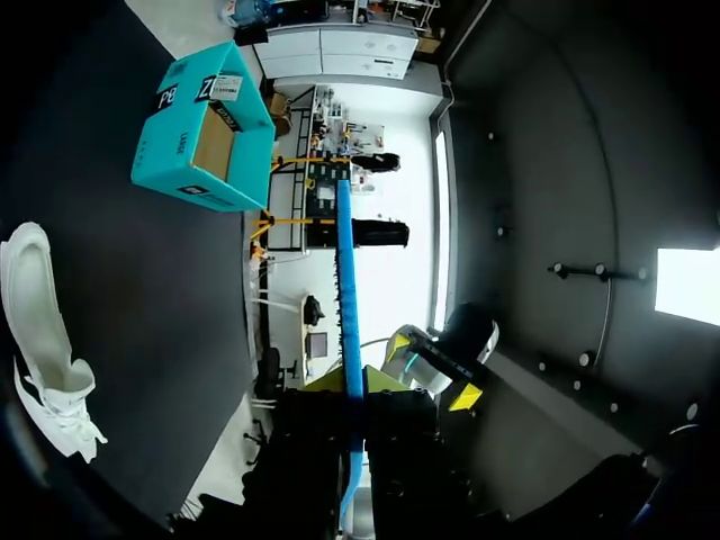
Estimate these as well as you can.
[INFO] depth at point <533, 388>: 160.0 centimetres
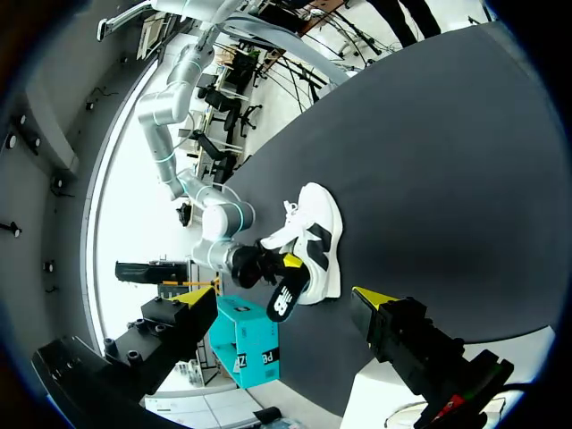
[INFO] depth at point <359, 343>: 33.2 centimetres
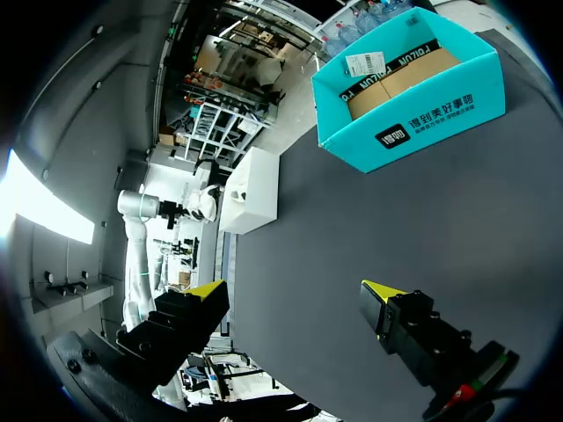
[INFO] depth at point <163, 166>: 377.2 centimetres
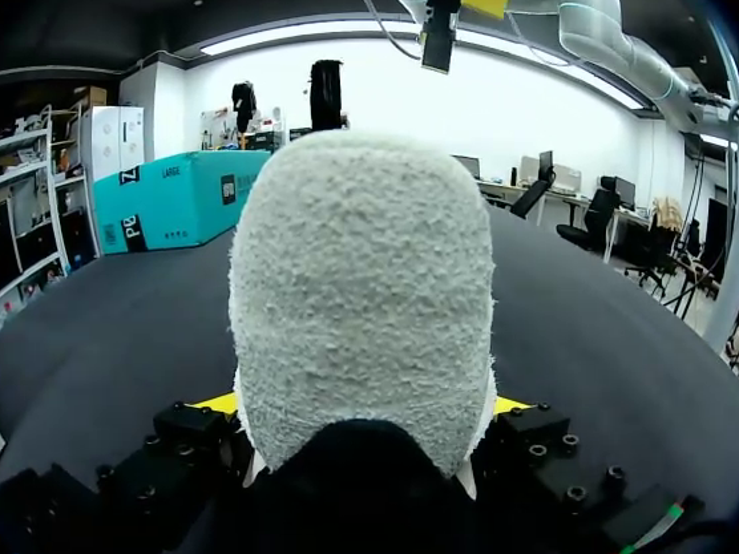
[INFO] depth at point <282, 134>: 268.0 centimetres
